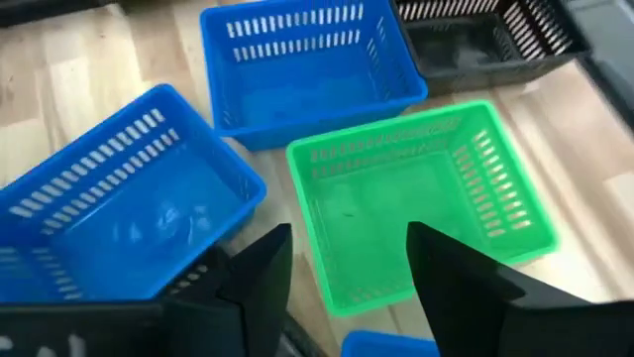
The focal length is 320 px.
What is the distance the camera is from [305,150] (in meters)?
0.22

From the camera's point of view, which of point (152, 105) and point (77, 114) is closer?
point (152, 105)

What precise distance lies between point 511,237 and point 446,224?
0.05 metres

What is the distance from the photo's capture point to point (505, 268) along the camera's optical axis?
2.83 inches

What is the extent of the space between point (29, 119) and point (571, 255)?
464 mm

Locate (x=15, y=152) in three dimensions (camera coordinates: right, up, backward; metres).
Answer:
(-0.256, 0.025, -0.267)

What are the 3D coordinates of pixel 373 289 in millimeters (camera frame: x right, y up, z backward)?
(39, -78, -232)

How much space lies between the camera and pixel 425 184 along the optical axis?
0.867 feet

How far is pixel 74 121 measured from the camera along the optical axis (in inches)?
10.89

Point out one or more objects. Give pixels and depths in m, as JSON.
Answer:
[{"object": "green tray", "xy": [421, 202], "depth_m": 0.259}]

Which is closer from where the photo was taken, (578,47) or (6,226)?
(6,226)

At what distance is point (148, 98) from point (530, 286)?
240mm

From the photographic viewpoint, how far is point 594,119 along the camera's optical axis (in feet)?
0.95

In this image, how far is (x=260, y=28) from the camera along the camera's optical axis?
0.27 m

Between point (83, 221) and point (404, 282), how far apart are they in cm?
25.0

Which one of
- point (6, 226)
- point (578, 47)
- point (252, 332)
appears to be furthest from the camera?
point (578, 47)

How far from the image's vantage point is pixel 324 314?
0.750ft

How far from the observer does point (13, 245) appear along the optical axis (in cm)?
21.1
